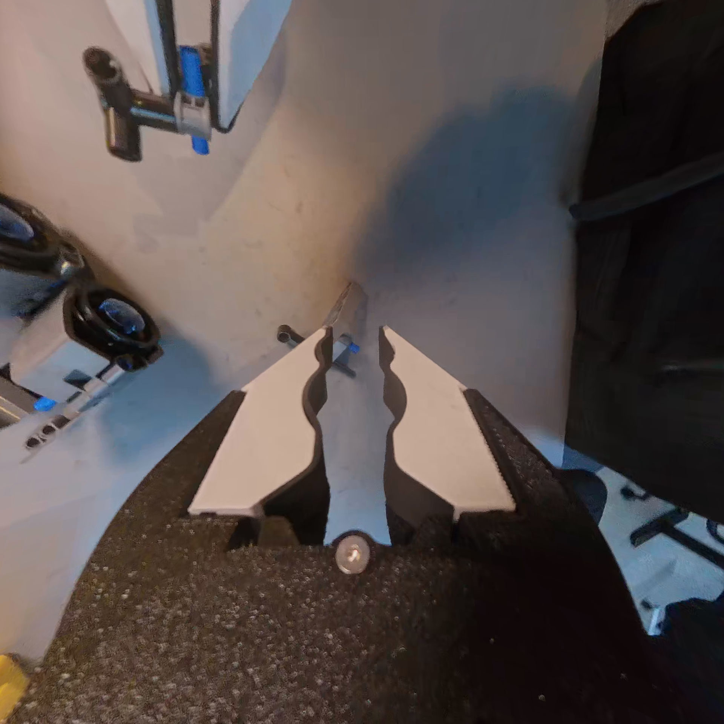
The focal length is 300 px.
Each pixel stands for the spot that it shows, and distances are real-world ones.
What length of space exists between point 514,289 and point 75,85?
258 millimetres

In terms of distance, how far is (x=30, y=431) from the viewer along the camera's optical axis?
0.463 ft

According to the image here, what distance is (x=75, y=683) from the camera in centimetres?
4.1

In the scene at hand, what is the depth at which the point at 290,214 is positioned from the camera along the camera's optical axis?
0.160 meters

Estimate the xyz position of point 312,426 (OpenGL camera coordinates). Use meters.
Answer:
(-0.013, -0.018, -0.082)

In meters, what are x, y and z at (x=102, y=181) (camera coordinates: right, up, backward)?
(-0.111, 0.077, -0.130)

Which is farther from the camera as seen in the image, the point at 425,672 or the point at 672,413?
the point at 672,413

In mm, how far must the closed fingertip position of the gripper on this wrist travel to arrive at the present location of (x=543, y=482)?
102

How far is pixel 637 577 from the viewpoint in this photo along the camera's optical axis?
222.5 centimetres

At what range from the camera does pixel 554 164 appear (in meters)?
0.214

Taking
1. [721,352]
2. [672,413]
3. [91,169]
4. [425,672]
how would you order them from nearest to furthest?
[425,672] → [91,169] → [721,352] → [672,413]

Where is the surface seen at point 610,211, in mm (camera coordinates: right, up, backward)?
(160, 97, -196)

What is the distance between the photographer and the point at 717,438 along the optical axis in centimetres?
18.0

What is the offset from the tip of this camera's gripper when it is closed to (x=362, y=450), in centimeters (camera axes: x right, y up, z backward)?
(0.0, -7.6, -6.0)

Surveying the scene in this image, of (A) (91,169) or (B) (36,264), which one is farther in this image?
(A) (91,169)

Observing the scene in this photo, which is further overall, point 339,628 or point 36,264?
point 36,264

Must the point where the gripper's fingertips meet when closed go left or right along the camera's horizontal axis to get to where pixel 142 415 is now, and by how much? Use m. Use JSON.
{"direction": "left", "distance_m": 0.113}

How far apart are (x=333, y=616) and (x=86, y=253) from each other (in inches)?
6.69

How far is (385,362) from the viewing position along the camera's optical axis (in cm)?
13.1

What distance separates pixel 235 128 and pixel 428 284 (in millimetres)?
132

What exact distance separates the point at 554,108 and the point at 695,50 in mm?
65

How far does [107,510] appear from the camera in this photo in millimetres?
161

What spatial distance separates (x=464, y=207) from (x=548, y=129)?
0.272 ft

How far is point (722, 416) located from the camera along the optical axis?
17.5 centimetres

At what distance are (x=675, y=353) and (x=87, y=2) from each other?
33.4 centimetres

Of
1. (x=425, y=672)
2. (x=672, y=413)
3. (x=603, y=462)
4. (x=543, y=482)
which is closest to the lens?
(x=425, y=672)

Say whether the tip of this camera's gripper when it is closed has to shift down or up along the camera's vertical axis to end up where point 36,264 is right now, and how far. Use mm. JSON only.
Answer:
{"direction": "up", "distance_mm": 19}
